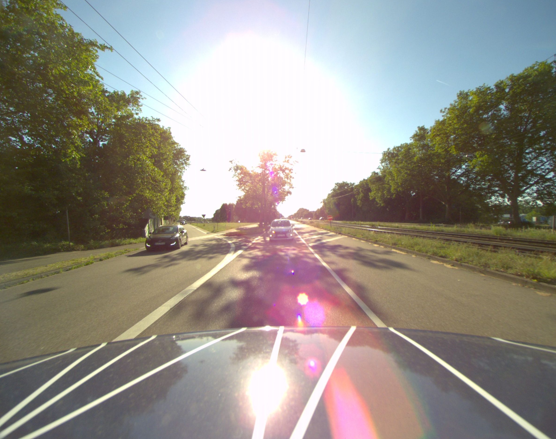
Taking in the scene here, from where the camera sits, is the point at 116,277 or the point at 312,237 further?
the point at 312,237

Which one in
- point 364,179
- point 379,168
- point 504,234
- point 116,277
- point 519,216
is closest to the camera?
point 116,277

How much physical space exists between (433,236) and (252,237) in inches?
560

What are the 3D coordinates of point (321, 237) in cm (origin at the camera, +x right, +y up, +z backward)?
(351, -145, -1675)

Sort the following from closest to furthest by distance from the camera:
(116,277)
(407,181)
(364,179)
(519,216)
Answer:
(116,277), (519,216), (407,181), (364,179)

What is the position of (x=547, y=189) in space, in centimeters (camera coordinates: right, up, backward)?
(3650, 403, -2796)

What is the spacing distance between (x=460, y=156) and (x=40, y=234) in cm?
4515

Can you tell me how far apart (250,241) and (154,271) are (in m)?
8.52

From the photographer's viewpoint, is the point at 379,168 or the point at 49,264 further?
the point at 379,168

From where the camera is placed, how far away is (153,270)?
307 inches

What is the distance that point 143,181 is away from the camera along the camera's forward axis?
914 inches

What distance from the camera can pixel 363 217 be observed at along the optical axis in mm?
72735

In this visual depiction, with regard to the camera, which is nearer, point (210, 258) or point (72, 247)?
point (210, 258)

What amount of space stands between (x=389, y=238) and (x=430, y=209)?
4811cm

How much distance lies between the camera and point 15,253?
11015mm

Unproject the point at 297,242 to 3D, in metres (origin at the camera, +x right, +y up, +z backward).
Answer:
(1.33, -1.56, -14.19)

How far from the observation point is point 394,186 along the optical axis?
40.4 metres

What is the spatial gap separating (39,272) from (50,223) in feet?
35.9

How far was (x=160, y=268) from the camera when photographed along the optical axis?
7974 millimetres

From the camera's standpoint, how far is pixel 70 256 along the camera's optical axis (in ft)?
38.5

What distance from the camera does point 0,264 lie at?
10.1 metres

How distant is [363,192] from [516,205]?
44.1m

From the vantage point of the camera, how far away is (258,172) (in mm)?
28828
